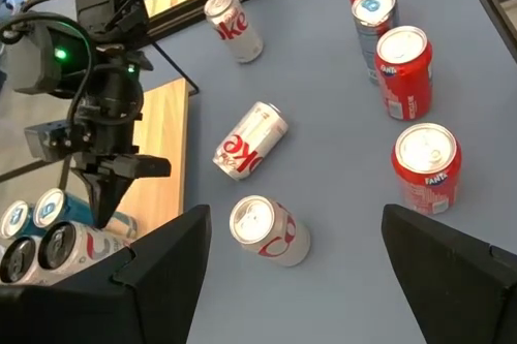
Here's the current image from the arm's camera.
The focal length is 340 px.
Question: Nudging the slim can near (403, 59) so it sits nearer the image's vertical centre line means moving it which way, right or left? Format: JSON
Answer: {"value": "left"}

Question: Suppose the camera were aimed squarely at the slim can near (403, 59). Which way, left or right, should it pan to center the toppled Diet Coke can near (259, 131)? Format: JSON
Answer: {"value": "left"}

